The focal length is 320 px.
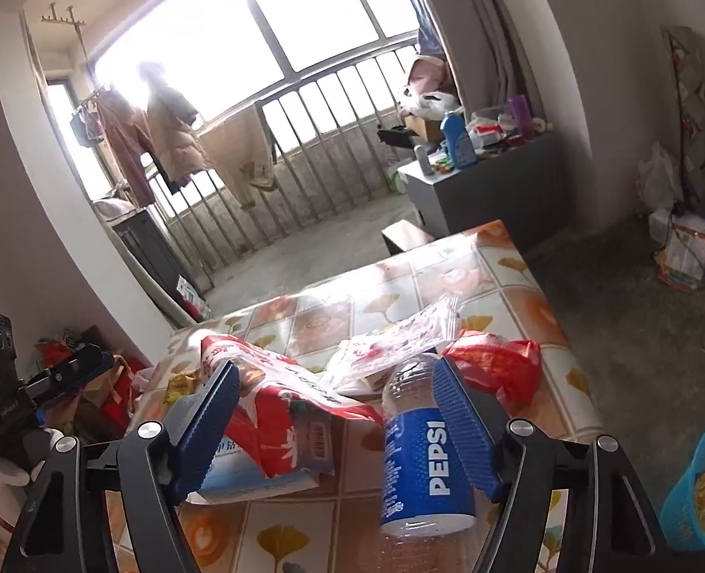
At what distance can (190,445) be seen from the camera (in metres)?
0.071

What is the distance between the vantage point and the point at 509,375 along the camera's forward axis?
9.24 inches

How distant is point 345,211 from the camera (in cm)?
229.1

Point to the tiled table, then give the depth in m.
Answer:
[534,306], 0.314 m

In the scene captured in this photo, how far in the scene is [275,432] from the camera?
200mm

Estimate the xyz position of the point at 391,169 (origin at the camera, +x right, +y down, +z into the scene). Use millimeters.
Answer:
(281, -830, 2160)

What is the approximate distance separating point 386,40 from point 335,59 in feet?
1.312

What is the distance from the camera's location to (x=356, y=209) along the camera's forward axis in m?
2.247

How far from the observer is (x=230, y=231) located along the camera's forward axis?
236.2cm

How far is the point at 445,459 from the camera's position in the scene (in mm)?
170

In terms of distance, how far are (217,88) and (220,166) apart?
0.661 metres

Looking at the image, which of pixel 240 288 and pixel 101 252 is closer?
pixel 101 252

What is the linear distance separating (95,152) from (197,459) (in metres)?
3.092

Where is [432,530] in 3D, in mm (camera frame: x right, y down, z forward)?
(50, 148, 149)

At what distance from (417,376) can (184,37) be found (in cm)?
277.2

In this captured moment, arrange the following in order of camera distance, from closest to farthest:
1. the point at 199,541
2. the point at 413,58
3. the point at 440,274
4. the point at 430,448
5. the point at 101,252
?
the point at 430,448
the point at 199,541
the point at 440,274
the point at 101,252
the point at 413,58

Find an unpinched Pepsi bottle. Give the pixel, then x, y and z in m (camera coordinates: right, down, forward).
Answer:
(422,469), at (0.043, 0.110, 0.168)

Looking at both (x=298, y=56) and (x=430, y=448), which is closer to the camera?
(x=430, y=448)

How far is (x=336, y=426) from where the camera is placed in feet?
0.979
